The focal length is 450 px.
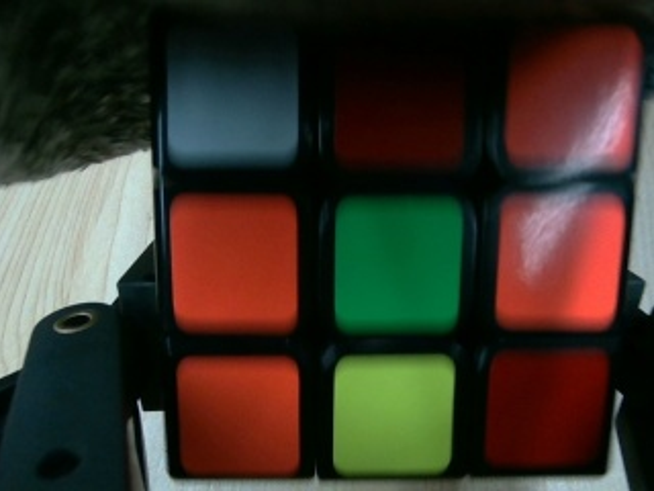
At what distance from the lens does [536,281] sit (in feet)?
0.210

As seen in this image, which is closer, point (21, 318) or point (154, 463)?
point (154, 463)

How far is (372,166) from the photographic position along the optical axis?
62 mm

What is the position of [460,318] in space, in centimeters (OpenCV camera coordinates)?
(2.0, 1.1, 6.5)

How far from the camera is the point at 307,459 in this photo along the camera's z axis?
2.72 inches

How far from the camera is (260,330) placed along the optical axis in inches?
2.59

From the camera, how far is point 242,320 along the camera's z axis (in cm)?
6.6

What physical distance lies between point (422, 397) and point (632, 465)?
34 mm

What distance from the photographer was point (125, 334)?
0.236ft

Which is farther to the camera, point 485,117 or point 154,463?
point 154,463

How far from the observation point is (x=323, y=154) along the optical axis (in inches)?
2.42

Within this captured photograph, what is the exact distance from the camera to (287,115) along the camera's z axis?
0.199ft

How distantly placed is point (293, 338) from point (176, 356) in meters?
0.018

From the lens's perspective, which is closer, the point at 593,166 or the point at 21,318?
the point at 593,166

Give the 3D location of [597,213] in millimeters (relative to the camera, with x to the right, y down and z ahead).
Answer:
(38, -4, 61)
